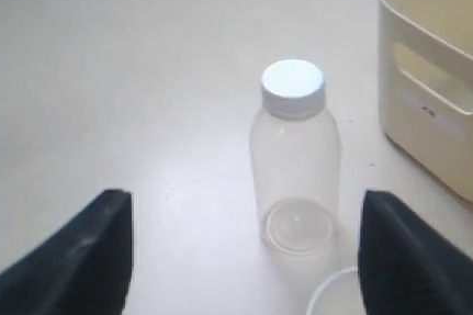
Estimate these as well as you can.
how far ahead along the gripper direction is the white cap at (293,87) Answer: 19.4 centimetres
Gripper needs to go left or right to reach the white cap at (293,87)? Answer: Right
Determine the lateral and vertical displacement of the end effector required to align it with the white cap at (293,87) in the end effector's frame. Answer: Right 2.7 centimetres / down 4.0 centimetres
